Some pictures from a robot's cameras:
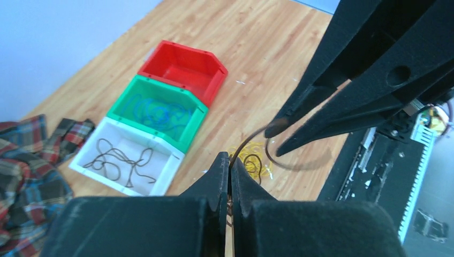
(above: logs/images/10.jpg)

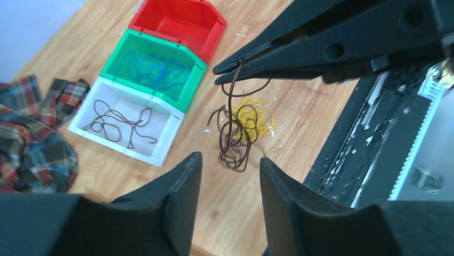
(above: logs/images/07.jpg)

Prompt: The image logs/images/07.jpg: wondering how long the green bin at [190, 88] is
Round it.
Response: around 19 cm

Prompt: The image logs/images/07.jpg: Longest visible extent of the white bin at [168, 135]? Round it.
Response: around 19 cm

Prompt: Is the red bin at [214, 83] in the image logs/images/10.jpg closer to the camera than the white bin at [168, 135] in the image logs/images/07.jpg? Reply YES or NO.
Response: NO

